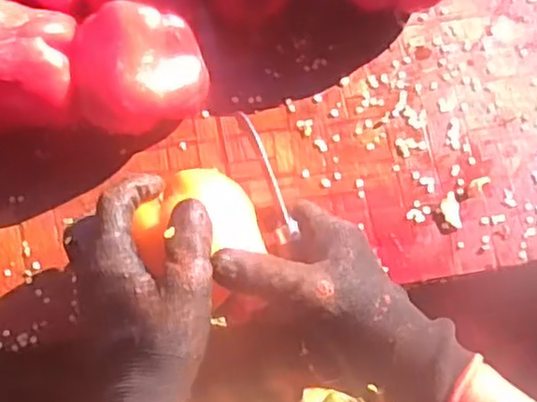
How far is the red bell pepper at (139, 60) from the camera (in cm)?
44.5
